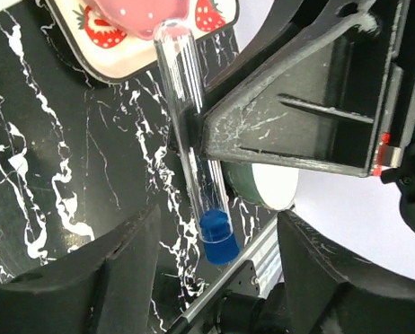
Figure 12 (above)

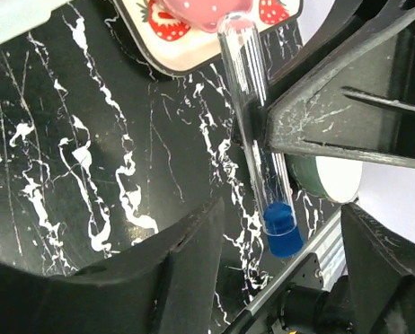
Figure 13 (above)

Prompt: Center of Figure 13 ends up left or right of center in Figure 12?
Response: Left.

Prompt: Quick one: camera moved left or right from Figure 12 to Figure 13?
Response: Left.

